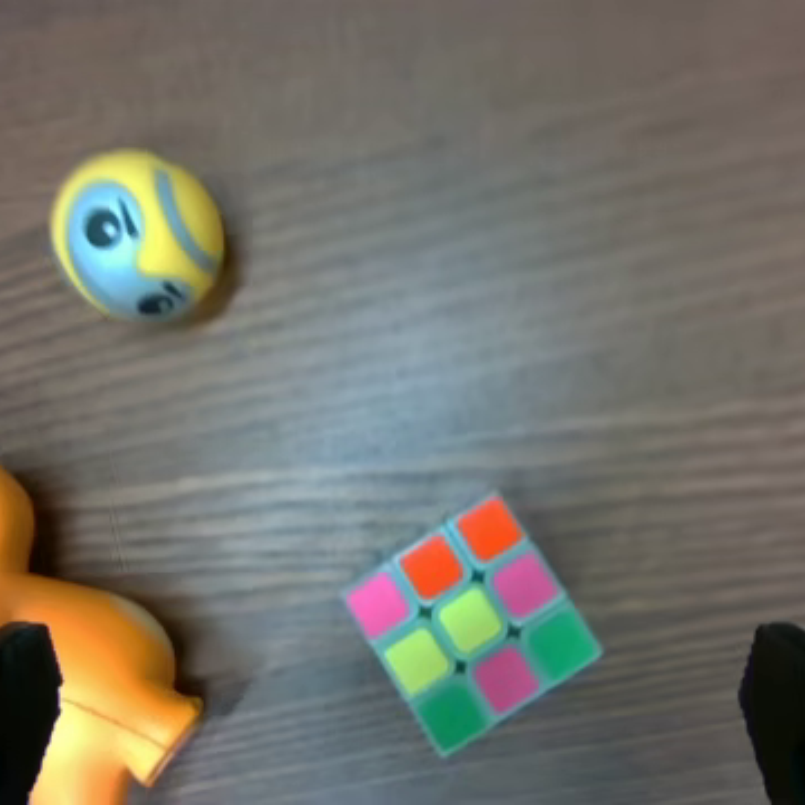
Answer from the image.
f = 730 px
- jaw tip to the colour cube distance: 0.12 metres.
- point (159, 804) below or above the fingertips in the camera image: Below.
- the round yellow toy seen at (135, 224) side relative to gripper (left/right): Left.
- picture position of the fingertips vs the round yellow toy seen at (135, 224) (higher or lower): Lower.
